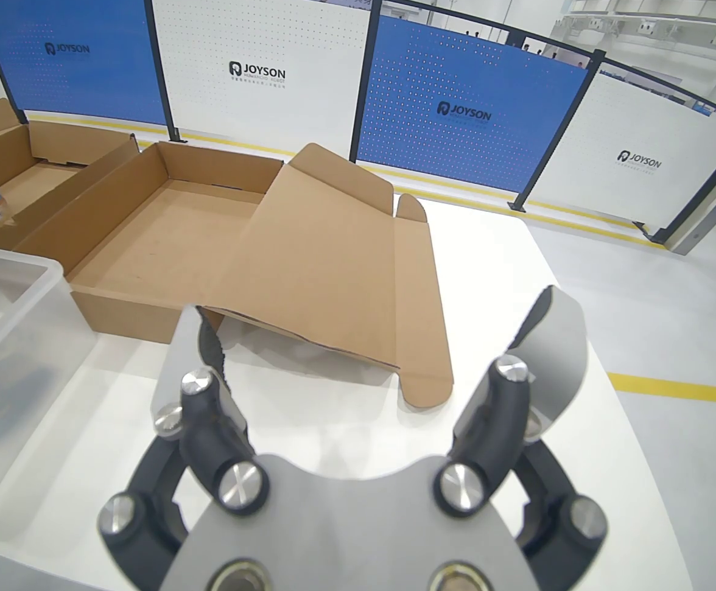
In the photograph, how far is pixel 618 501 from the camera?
0.851 ft

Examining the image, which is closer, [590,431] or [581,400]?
[590,431]

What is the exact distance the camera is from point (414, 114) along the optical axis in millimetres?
2087

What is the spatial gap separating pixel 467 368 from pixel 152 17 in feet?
9.35

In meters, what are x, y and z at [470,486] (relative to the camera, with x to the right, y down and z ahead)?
(0.022, 0.037, 0.056)

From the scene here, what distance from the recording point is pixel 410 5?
1687 millimetres

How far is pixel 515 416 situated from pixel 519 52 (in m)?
2.50

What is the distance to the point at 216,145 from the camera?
2345mm

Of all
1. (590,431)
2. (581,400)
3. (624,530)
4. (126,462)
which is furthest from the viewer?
(581,400)

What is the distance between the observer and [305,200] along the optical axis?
1.383 ft

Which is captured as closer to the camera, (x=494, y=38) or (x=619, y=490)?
(x=619, y=490)

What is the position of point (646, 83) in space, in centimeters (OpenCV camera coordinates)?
(195.5, -143.2, 176.3)

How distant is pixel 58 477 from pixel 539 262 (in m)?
0.66

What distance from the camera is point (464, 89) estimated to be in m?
1.93

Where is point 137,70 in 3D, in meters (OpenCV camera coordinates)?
(-1.636, -1.674, 1.982)

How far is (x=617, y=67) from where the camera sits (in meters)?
1.71

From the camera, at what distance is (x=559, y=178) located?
7.435 ft

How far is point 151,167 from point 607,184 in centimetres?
303.8

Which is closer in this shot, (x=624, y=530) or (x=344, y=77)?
(x=624, y=530)

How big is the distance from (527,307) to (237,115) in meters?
2.58

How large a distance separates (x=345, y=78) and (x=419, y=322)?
7.306ft

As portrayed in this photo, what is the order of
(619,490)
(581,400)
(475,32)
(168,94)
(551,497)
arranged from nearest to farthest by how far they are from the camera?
(551,497) < (619,490) < (581,400) < (475,32) < (168,94)

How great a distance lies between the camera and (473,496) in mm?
55
